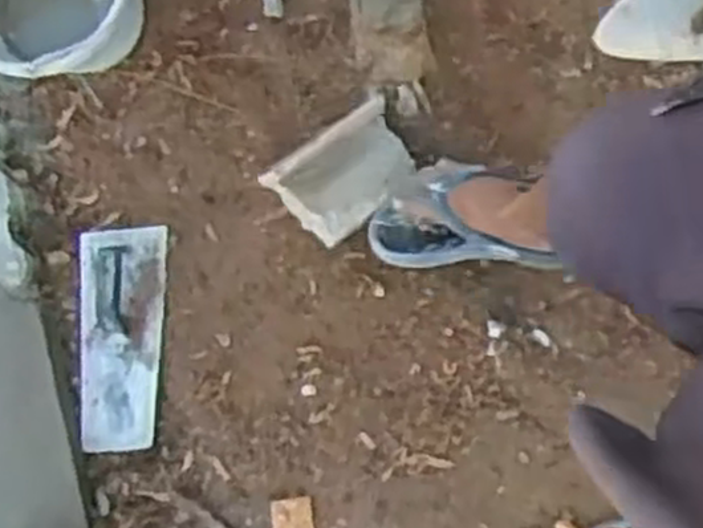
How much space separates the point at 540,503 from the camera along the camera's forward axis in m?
1.296

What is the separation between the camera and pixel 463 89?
4.764 ft

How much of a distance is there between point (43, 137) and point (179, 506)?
0.565 metres

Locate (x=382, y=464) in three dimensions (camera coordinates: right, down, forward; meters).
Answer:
(0.039, 0.251, 1.316)

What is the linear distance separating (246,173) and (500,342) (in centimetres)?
42.4

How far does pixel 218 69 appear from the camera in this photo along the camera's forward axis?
149.5 cm

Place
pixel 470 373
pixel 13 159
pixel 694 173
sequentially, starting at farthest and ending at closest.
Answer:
pixel 13 159
pixel 470 373
pixel 694 173

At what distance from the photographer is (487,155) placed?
146.3 centimetres

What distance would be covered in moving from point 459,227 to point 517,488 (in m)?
0.335

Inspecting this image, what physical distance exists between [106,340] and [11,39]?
1.446ft

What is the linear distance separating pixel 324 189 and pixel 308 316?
168 millimetres

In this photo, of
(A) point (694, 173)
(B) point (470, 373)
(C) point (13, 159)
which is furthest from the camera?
(C) point (13, 159)

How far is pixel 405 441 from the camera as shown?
1322mm

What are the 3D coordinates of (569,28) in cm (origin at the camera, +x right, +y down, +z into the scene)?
(31.9, -34.5, 150.9)

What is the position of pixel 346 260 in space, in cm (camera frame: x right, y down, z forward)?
(-0.6, -0.4, 138.9)

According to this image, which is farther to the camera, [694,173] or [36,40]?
[36,40]

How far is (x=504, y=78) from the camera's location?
4.824 ft

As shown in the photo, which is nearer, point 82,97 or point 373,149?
point 373,149

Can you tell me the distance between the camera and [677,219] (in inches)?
25.55

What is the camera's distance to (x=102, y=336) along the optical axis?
4.615 feet

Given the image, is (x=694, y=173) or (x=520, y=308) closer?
(x=694, y=173)

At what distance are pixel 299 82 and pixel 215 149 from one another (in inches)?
5.97

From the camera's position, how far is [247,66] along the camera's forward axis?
1486mm
